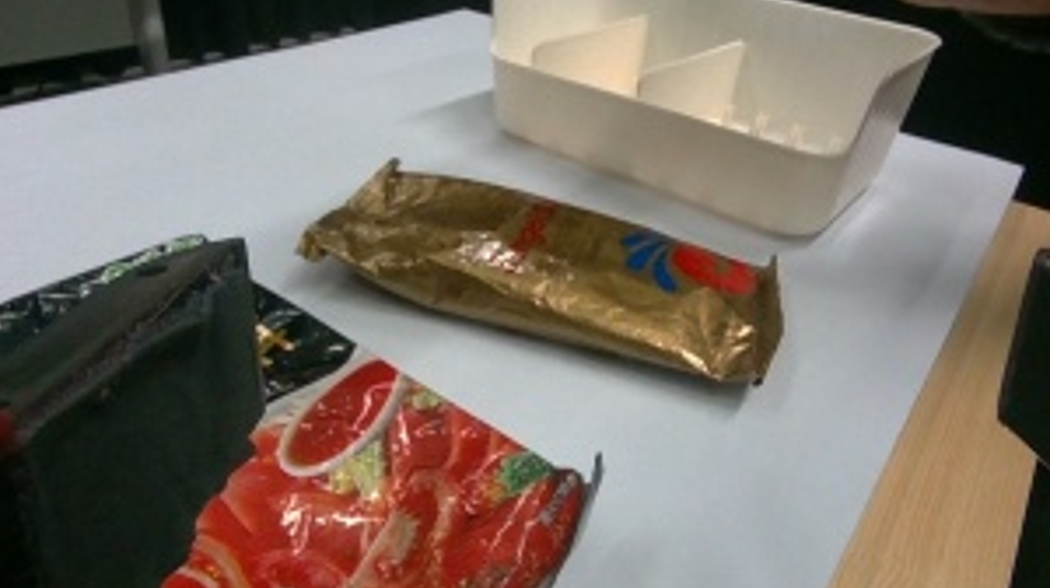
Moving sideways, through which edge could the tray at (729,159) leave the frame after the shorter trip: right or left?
right
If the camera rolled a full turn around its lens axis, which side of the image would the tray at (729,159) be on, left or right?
right
